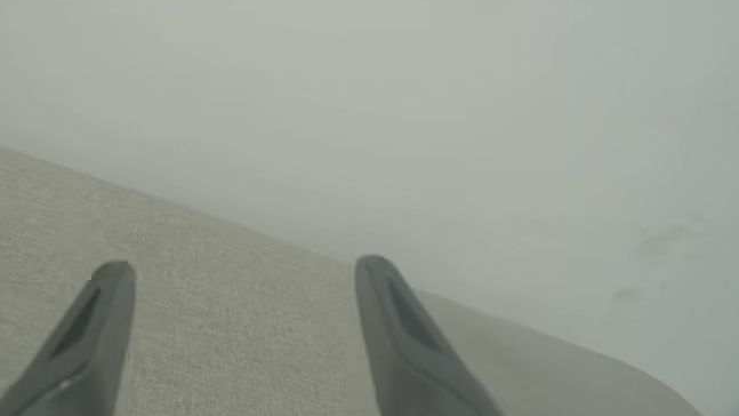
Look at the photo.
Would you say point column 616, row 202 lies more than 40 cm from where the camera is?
Yes.

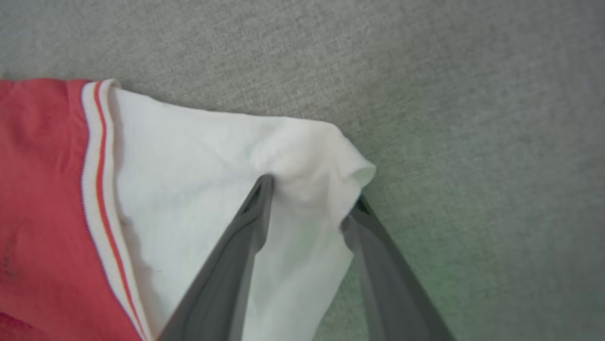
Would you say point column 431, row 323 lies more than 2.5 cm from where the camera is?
Yes.

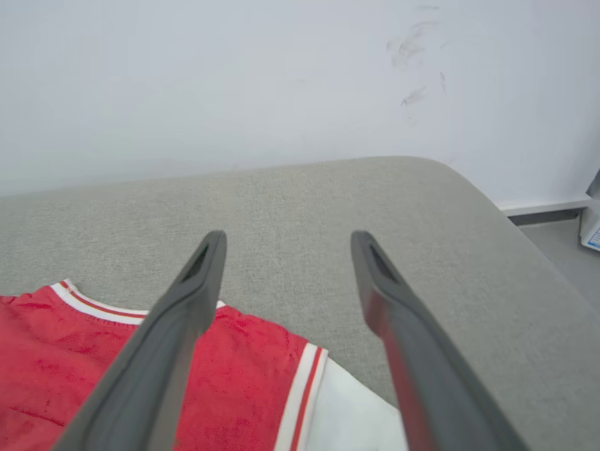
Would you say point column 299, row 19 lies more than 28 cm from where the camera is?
Yes.

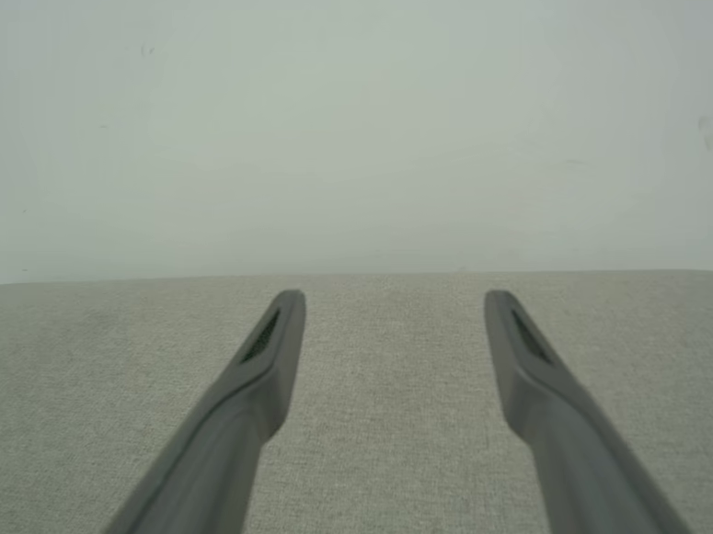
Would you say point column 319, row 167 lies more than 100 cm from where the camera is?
No.

